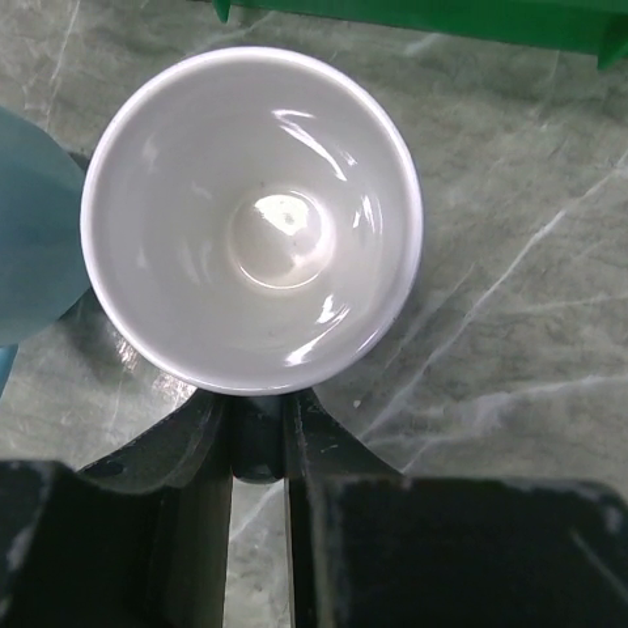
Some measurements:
To fit around the white cup, the fingers should spread 6.8 cm.
Measured from the camera, the green crate is 15.6 cm away.
The camera is separated from the white cup by 14.4 cm.
